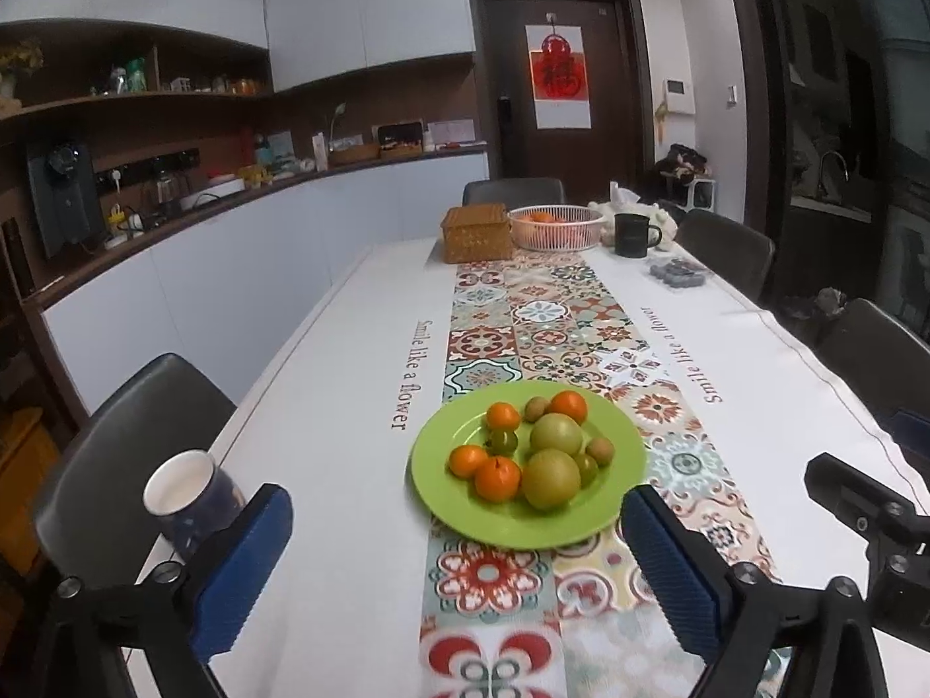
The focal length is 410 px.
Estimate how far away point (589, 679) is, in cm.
19.9
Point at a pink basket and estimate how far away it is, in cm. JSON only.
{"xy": [580, 229], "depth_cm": 88.9}
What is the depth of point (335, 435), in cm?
44.6
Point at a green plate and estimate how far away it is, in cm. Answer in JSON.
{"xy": [510, 525], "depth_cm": 30.5}
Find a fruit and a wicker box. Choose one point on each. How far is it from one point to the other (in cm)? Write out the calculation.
Fruit: pixel (551, 474), depth ≈ 30.3 cm
Wicker box: pixel (477, 229), depth ≈ 88.0 cm
Offset across the image ≈ 40.4 cm
Depth offset = 88.0 - 30.3 = 57.7 cm
Total distance = √(offset across the image² + depth offset²) = √(40.4² + 57.7²) = 70.4 cm
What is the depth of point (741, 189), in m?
1.456
